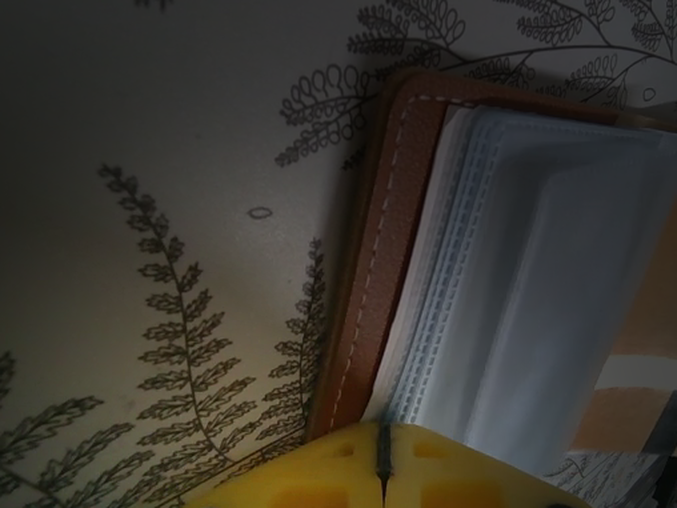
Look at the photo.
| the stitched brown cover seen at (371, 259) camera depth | 74 millimeters |
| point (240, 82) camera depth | 57 millimeters |
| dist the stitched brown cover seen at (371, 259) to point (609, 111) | 58 millimeters |
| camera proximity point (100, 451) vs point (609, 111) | Point (100, 451) |
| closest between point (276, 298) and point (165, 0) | Point (165, 0) |
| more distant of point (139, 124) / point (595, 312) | Point (595, 312) |
